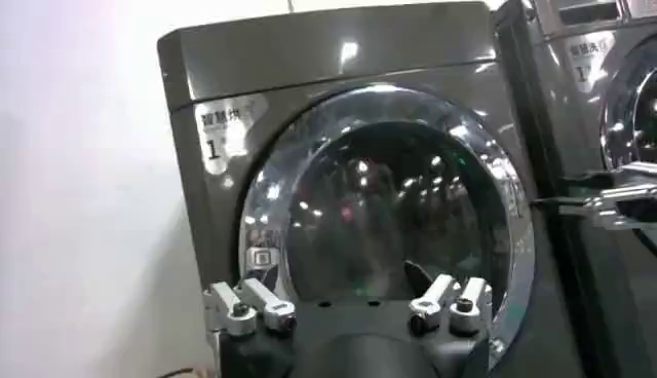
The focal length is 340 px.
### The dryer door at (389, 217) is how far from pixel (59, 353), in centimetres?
Approximately 123.2 cm.

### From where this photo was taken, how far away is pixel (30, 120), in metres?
Approximately 1.205 m.

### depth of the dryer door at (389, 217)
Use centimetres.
Maybe 62.2 cm.

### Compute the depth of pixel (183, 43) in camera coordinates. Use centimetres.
About 56.8 cm.

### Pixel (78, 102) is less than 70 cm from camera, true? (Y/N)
N.

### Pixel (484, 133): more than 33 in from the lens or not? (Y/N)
N.

